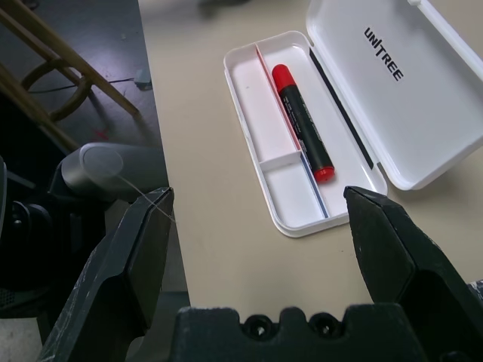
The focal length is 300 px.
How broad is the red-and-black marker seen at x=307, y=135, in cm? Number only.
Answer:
1.7
